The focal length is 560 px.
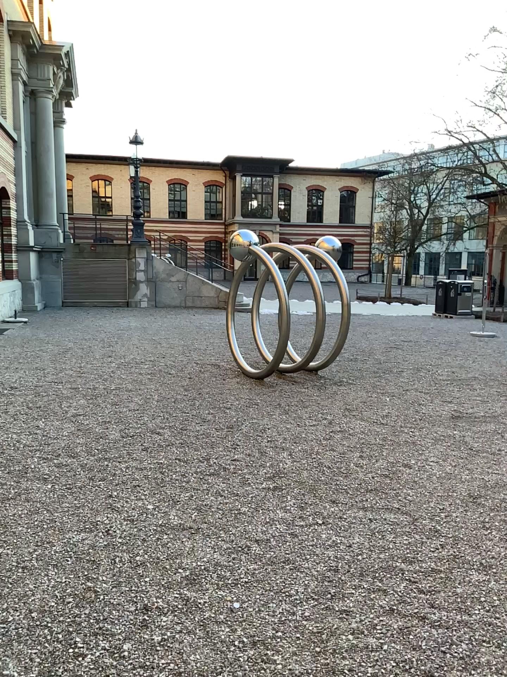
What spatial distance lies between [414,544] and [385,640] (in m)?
0.95

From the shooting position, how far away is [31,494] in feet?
12.7

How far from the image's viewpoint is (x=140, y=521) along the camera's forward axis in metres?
3.53

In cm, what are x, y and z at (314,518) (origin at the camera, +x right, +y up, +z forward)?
(41, -123, 366)

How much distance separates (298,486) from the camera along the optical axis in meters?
4.17

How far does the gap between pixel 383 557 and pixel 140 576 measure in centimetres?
135

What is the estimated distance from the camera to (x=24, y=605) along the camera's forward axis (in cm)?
266

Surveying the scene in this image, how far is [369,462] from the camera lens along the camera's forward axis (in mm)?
4645

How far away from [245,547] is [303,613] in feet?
2.18

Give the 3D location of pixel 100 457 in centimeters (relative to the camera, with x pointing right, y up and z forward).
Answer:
(-124, -103, 457)

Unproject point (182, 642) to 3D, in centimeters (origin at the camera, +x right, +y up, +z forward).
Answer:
(-30, -135, 243)

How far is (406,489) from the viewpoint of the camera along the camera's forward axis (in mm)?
4156

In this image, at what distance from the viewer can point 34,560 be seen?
10.0 ft

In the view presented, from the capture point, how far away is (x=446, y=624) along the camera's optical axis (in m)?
2.59

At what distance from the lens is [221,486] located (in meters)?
4.12
